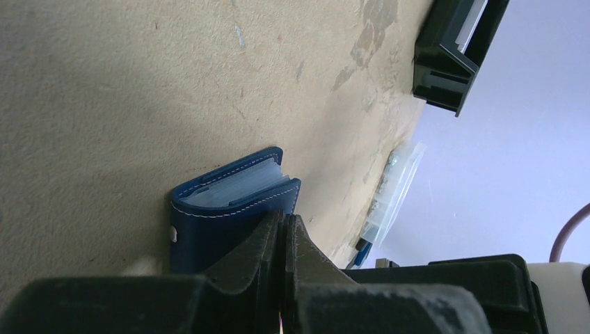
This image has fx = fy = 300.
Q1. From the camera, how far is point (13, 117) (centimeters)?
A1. 6.6 centimeters

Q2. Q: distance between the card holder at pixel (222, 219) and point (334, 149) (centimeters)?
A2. 16.3 centimeters

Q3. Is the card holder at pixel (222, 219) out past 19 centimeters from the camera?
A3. no

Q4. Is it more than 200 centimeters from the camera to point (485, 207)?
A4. no

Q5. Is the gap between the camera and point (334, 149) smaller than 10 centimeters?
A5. no

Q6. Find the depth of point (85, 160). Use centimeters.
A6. 8.3 centimeters

